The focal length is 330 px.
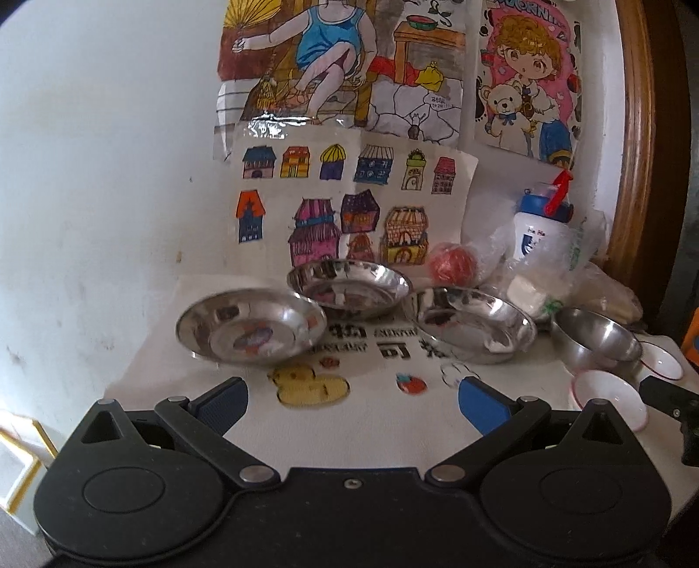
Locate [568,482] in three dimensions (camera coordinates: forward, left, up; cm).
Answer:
(4.8, -4.4, -3.7)

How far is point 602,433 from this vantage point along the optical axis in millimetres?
71

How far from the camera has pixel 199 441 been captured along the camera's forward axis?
6.8cm

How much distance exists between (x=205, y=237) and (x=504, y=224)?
0.500m

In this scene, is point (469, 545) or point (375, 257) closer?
point (469, 545)

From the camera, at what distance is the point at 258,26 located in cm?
33.5

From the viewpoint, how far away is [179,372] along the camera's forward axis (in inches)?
10.75

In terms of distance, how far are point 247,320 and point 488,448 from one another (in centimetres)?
34.2

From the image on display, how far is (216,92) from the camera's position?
0.379 metres

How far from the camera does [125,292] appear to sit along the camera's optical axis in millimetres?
477

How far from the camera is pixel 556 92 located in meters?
0.446

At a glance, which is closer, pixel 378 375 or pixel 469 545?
pixel 469 545

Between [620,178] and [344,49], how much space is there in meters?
0.594

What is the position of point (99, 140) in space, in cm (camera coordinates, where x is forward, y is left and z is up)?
(36.0, 41.1, 25.8)

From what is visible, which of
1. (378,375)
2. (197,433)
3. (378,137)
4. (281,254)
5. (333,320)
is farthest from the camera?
(281,254)

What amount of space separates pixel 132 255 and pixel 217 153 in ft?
0.740

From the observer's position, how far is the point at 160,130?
384 mm
